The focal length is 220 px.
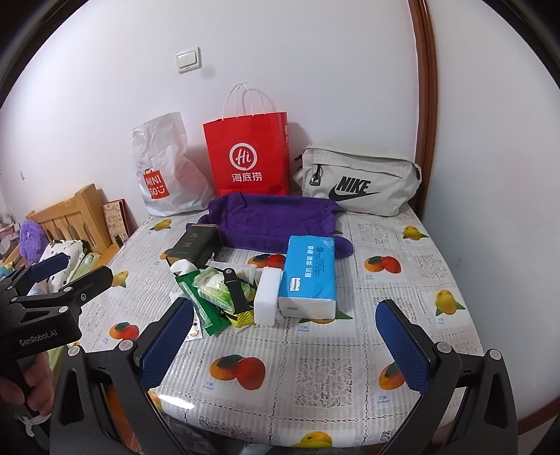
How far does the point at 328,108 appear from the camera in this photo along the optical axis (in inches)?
23.64

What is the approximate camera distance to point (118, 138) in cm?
65.0

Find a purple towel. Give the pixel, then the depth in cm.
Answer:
(273, 220), 58.4 cm

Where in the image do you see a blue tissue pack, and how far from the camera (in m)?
[308,273], 0.342 m

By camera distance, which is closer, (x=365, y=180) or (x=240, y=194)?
(x=365, y=180)

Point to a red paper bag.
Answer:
(248, 154)

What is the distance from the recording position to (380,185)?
545 mm

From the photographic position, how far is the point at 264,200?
0.644 m

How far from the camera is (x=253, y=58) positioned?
1.668ft

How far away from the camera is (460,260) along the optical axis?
492 mm

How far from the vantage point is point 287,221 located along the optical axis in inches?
22.69

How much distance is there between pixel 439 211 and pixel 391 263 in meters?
0.382

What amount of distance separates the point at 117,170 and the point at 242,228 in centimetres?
74.1

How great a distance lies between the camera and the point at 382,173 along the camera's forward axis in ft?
1.779

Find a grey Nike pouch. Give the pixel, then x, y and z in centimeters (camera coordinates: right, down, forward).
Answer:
[356,182], at (20.0, -15.3, 55.9)

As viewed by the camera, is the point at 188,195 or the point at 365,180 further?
the point at 188,195

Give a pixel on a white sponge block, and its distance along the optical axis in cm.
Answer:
[267, 298], 28.5 cm

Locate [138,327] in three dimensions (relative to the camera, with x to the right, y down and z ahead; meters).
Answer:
(-0.283, 0.173, 0.320)

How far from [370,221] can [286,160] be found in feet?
1.013

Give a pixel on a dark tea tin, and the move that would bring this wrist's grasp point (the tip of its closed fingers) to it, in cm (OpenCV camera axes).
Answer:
(192, 246), offset (-18.9, -1.8, 28.4)

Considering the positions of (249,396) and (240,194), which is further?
(240,194)

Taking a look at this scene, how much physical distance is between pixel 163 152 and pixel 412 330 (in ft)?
2.173

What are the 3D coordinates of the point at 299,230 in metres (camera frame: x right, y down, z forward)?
(0.037, -0.018, 0.535)
